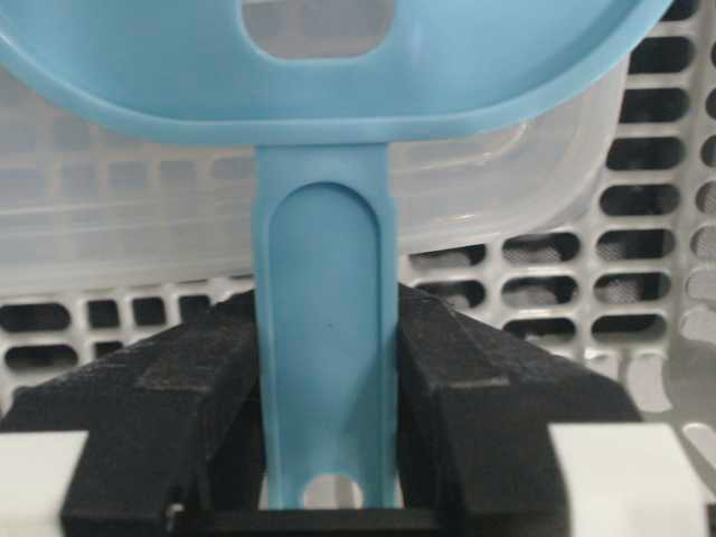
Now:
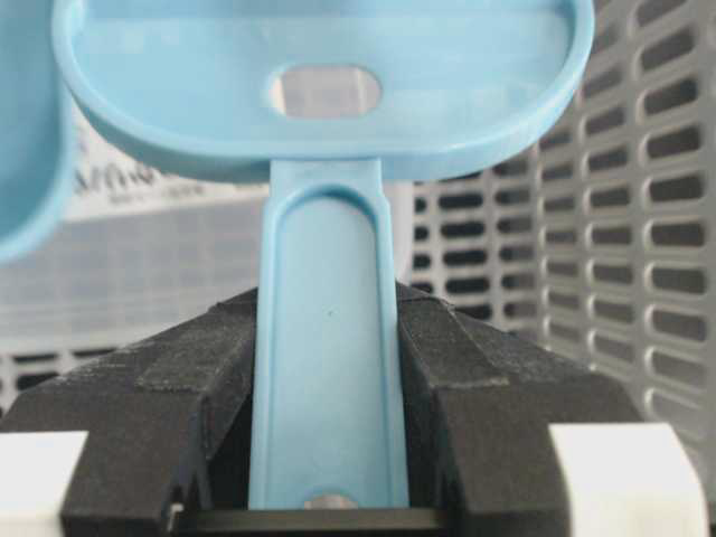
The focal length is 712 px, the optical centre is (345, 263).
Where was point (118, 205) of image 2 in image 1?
out of view
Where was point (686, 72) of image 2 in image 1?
out of view
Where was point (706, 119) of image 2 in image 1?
out of view
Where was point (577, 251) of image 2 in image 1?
out of view
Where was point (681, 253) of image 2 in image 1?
out of view
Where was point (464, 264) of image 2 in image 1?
[637, 114]
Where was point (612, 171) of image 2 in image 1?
out of view
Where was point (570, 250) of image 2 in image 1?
out of view
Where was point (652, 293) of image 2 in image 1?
out of view
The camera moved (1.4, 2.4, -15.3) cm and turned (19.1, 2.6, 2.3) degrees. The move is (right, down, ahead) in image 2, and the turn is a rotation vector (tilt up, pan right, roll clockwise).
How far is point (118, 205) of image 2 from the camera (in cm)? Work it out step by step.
Same point in image 1: out of view, so can't triangulate
Estimated depth ≈ 27.3 cm
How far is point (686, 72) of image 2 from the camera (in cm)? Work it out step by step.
Same point in image 1: out of view, so can't triangulate
Estimated depth ≈ 24.5 cm
